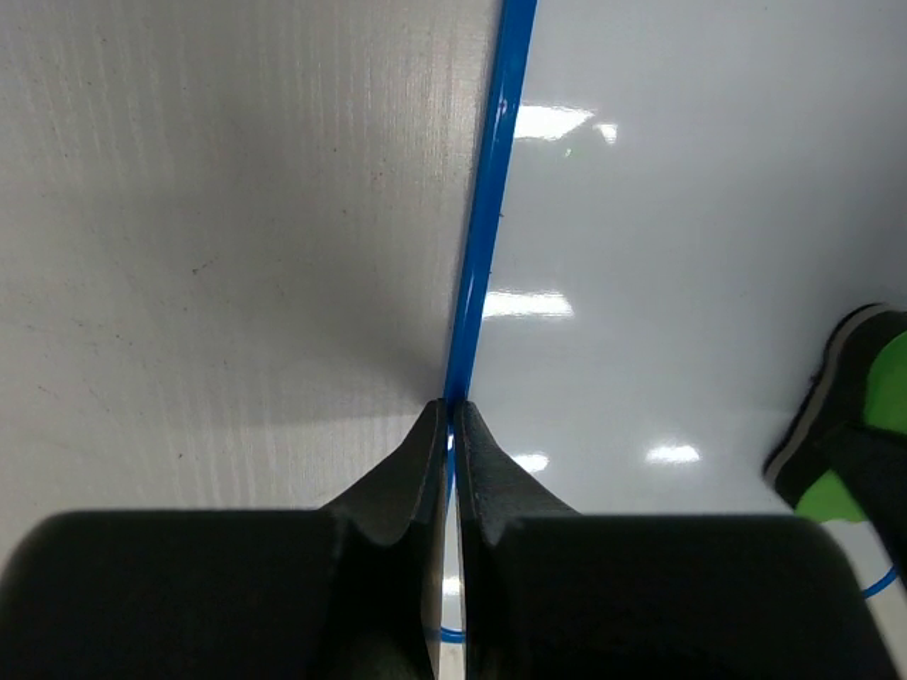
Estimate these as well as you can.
Query: Give the distance from the end effector fingertips to the eraser located at (828, 412).
(a) 217 mm
(b) 406 mm
(c) 62 mm
(d) 116 mm
Result: d
